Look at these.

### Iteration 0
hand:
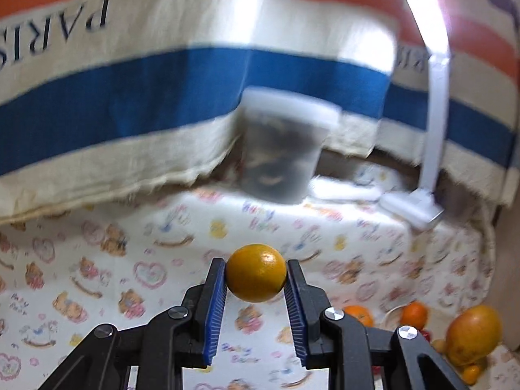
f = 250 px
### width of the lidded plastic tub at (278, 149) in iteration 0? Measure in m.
0.083


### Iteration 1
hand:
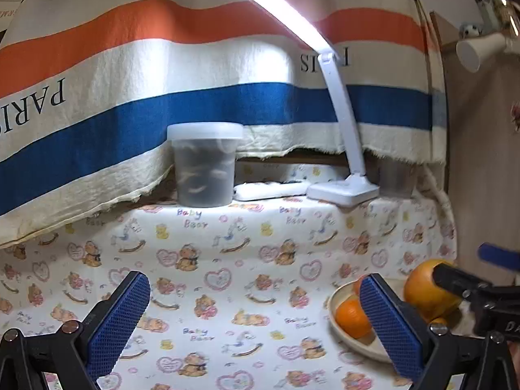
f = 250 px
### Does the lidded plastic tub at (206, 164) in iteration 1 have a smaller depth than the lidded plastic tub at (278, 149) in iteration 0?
No.

